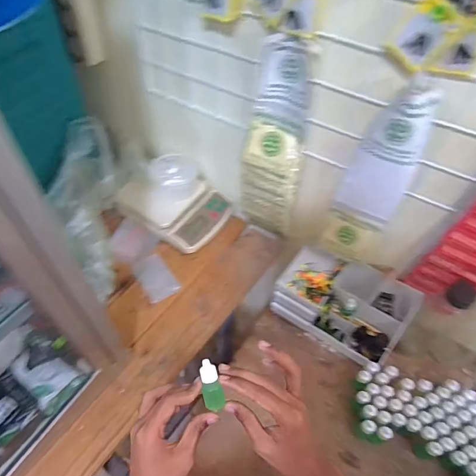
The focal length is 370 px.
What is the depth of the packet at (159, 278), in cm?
71.7
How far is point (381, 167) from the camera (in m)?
0.549
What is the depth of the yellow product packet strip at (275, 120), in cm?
61.6
